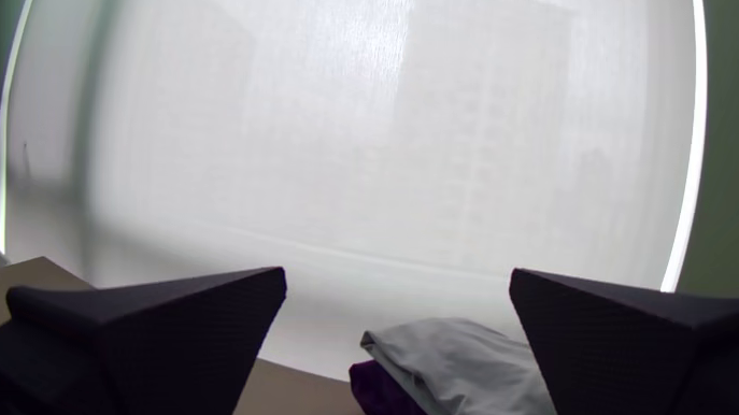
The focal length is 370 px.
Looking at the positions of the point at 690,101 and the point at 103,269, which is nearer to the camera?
the point at 690,101

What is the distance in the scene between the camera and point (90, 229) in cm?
73.2

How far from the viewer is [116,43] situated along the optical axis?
0.66 meters

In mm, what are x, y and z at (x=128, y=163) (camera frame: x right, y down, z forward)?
(-540, -87, 694)

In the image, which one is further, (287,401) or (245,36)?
(245,36)

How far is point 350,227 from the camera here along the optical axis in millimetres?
654

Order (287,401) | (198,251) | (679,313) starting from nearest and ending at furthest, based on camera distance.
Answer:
(679,313)
(287,401)
(198,251)

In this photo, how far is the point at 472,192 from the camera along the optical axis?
62.3 cm

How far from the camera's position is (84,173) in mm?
715

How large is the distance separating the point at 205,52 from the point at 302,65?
0.21 m

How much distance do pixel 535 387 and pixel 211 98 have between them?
0.70 metres

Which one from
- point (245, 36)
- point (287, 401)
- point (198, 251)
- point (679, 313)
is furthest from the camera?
point (198, 251)

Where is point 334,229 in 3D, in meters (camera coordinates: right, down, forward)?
(-0.063, 0.039, 0.658)

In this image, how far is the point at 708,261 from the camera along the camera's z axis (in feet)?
1.80

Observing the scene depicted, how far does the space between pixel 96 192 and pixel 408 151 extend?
2.433ft

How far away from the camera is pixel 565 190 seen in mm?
604

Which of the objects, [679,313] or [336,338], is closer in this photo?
[679,313]

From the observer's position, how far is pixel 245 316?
0.08m

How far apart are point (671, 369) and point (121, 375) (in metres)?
0.08

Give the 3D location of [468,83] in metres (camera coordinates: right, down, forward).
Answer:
(0.169, -0.214, 0.596)

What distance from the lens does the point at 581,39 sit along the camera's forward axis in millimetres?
558

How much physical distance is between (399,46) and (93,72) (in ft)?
2.45

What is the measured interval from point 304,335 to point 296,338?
20mm
